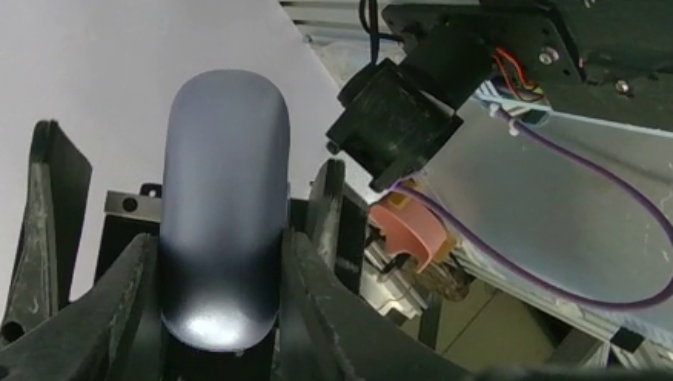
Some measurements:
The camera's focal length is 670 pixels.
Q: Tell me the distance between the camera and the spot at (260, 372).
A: 26.0 cm
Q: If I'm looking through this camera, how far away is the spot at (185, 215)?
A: 13.4 cm
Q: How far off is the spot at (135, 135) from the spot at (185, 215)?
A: 66.7 cm
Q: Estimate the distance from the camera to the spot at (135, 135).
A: 76.4 cm
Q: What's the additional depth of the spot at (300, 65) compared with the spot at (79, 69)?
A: 15.7 cm
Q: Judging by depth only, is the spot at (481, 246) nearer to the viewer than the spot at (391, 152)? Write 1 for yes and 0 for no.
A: 0
